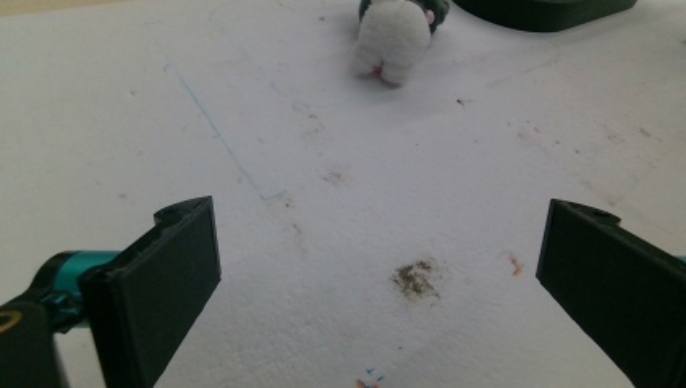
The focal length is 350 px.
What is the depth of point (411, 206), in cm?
20.0
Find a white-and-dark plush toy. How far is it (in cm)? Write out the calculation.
Pixel: (398, 25)
Opposite edges: (359, 34), (426, 46)
Apparent span = sqrt((426 - 359)^2 + (46 - 34)^2) = 68 px
True span: about 4.8 cm
Depth = focal length * true span / apparent span = 350 * 4.8 / 68 = 24.7 cm
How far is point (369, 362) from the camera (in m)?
0.145
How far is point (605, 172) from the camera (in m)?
0.237
